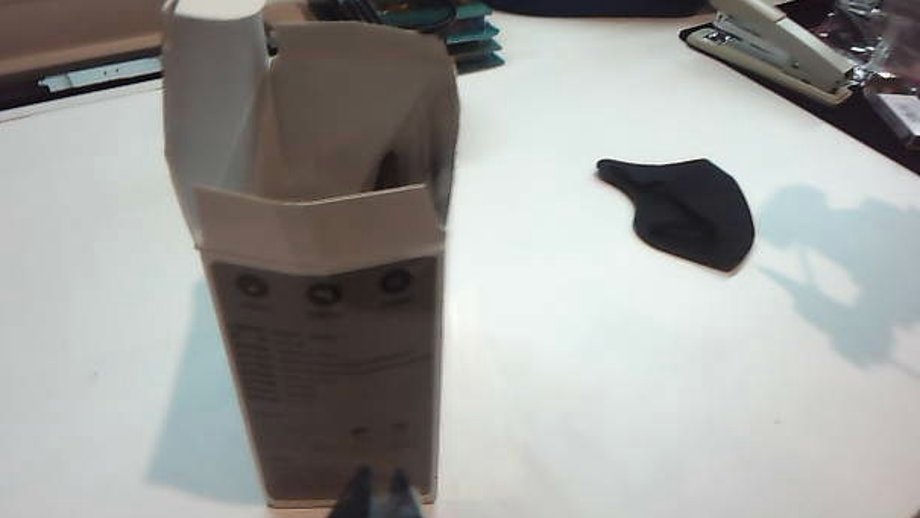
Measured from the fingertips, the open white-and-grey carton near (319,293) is 13.0cm away.
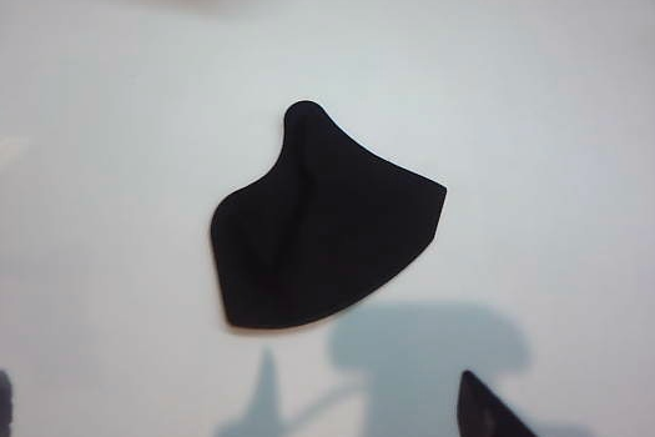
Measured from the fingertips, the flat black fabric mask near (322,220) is 20.8cm away.
